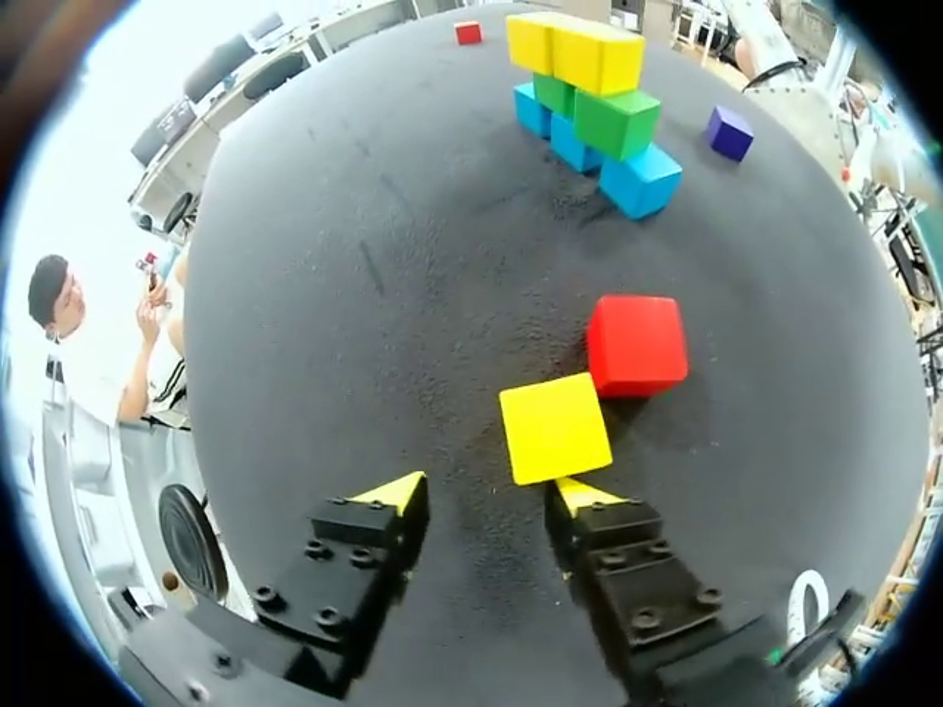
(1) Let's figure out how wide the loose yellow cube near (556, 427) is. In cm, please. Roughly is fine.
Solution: Around 3 cm.
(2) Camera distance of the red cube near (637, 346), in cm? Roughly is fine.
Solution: Around 10 cm.
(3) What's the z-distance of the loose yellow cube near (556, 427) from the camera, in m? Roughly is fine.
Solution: Around 0.09 m.
